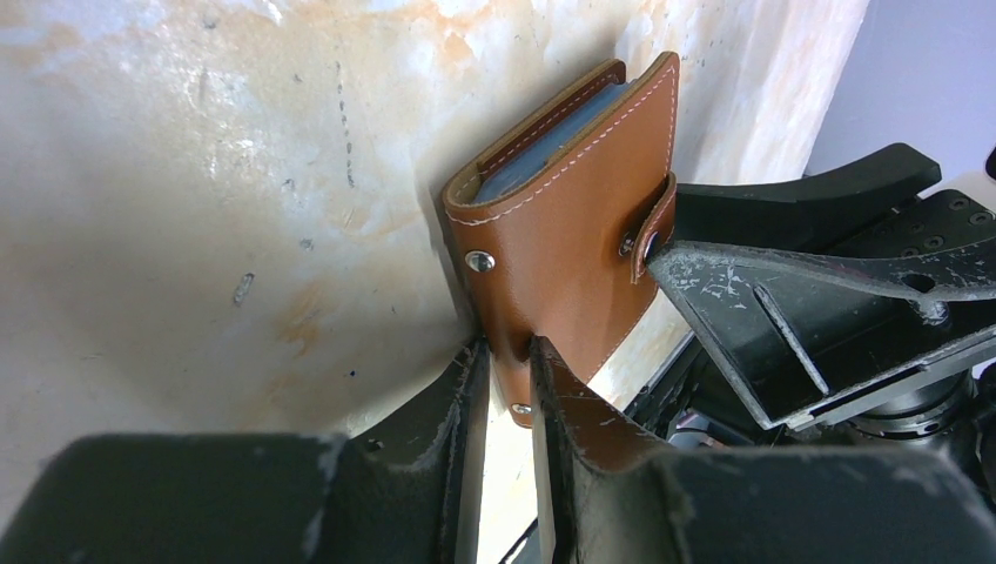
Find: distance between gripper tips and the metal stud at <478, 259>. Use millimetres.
About 42 mm from the metal stud at <478, 259>.

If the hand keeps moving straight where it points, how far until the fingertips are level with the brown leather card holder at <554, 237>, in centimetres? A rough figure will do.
1 cm ahead.

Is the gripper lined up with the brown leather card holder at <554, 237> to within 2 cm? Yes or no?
no

